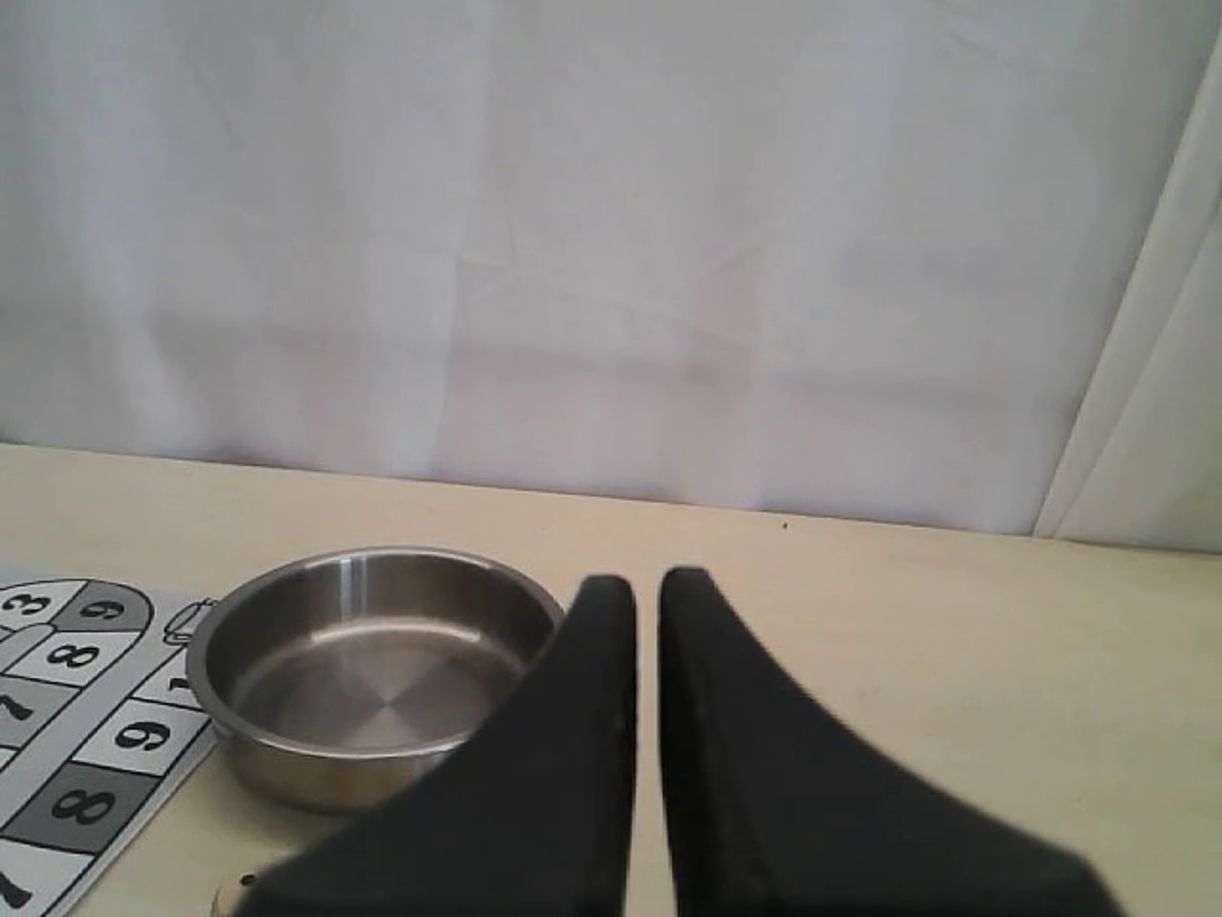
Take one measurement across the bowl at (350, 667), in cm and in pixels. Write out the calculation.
Real size ≈ 17.3 cm
Edge pixels: (222, 746), (514, 571)
Apparent size = √((514 − 222)² + (746 − 571)²) = 340 px
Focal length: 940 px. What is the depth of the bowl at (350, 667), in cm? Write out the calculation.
Depth = focal length × real size ÷ apparent size = 940 × 17.3 ÷ 340 = 47.8 cm
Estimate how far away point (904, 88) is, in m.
0.63
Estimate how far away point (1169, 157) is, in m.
0.64
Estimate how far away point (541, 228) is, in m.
0.67
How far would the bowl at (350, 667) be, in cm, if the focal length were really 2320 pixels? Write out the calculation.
Depth = focal length × real size ÷ apparent size = 2320 × 17.3 ÷ 340 = 118.0 cm
